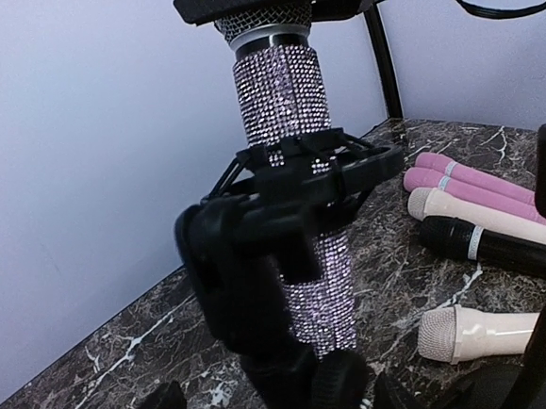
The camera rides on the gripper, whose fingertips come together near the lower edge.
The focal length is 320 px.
Operator: Would moving the gripper 80 centimetres in its pointing direction leave it still before the pink microphone seen at (x=418, y=177)? Return JSON.
Robot: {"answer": false}
Operator: can u tell if the pink microphone seen at (x=418, y=177) is left or right of gripper
Return JSON.
Robot: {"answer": "right"}
